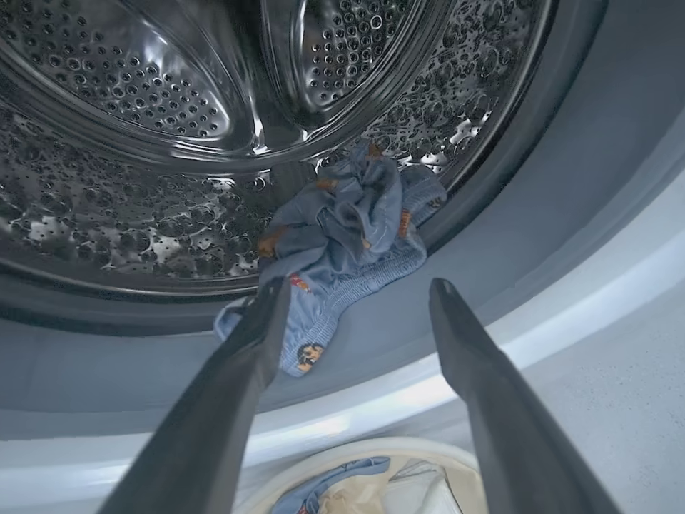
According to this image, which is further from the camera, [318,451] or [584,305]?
[318,451]

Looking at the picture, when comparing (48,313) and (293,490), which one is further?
(293,490)

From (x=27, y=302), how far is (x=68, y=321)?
0.080 feet

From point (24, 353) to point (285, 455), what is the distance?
209mm

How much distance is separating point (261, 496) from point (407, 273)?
0.819ft

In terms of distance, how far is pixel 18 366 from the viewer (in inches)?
7.54

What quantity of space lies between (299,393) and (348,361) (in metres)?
0.04

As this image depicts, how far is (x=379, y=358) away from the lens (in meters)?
0.24

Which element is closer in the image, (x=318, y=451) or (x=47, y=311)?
(x=47, y=311)

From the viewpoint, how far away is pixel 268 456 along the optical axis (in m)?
0.31

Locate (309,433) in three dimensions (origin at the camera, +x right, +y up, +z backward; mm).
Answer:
(-29, -155, -313)

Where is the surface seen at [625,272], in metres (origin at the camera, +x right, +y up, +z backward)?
(0.169, -0.009, -0.194)

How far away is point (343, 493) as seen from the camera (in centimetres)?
35.4

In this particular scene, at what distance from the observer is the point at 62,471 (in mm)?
251

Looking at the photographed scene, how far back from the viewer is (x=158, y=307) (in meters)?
0.26

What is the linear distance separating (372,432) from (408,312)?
0.15 m

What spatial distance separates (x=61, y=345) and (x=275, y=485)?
21.7 cm

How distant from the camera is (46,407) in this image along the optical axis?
192 millimetres

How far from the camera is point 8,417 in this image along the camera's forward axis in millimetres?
178

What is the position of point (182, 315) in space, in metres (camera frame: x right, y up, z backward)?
(-0.116, -0.043, -0.267)

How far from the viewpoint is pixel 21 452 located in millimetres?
219
